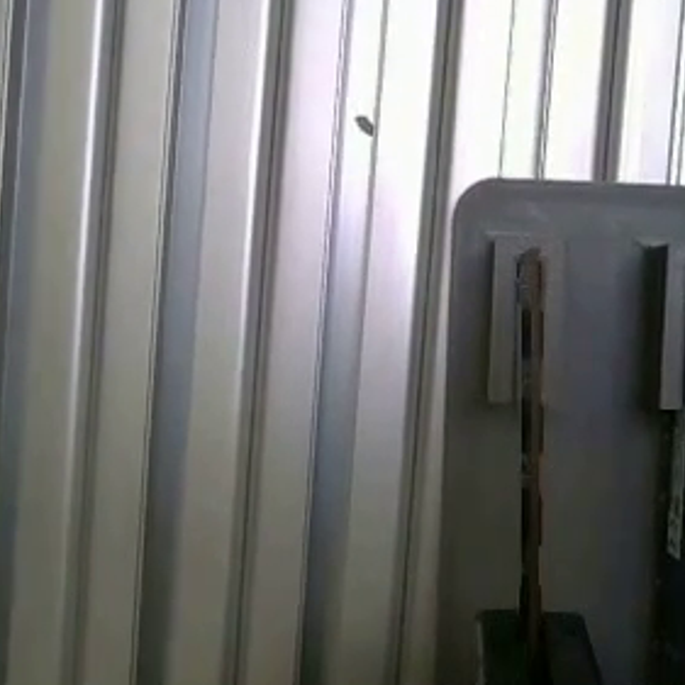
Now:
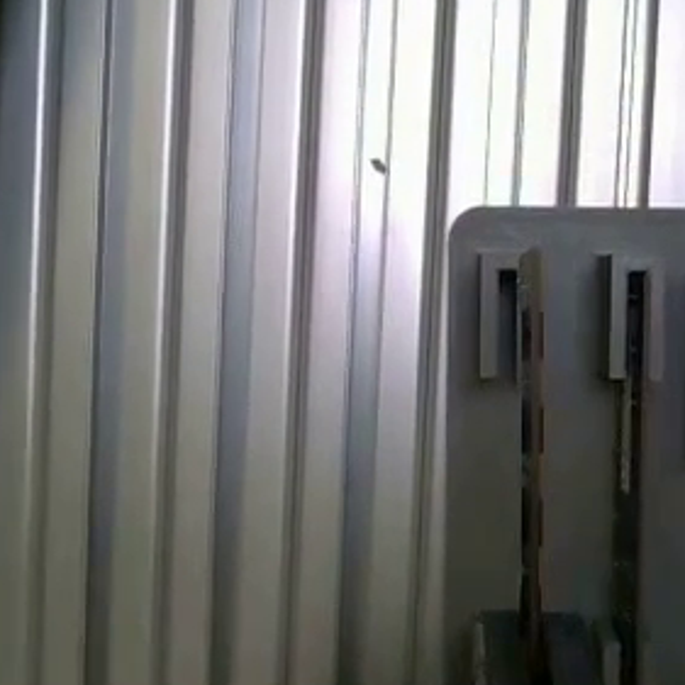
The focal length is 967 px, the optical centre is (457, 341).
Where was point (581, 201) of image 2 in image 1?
[623, 176]
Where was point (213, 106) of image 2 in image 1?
[155, 38]
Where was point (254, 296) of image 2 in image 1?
[200, 284]
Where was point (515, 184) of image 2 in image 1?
[539, 151]
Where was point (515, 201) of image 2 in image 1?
[539, 173]
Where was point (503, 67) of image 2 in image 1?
[529, 0]
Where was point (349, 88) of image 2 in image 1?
[331, 22]
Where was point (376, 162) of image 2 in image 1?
[362, 119]
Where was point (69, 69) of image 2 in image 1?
out of view
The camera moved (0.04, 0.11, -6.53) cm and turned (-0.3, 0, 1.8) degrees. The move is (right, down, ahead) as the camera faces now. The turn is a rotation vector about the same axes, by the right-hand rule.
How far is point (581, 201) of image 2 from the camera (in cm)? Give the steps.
Match in image 1: (623, 176)
Lens distortion: small
Without the rotation = (623, 176) rotated by (0.3, 0, -1.8) degrees = (618, 166)
Shift in x = 618 - 581 = 37 px
Pixels from centre = 618 - 457 = 161 px
Depth = (focal length × move right - pixels from centre × move ahead) / shift = (967 × 0.04 - 161 × (-6.53)) / 37 = (38.68 - (-1051.33)) / 37 = 1090.01 / 37 = 29.5 cm
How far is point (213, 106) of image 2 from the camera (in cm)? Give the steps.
Match in image 1: (155, 38)
Lens distortion: small
Without the rotation = (155, 38) rotated by (0.3, 0, -1.8) degrees = (145, 42)
Shift in x = 145 - 213 = -68 px
Pixels from centre = 145 - 457 = -312 px
Depth = (focal length × move right - pixels from centre × move ahead) / shift = (967 × 0.04 - (-312) × (-6.53)) / (-68) = (38.68 - 2037.36) / (-68) = -1998.68 / (-68) = 29.4 cm
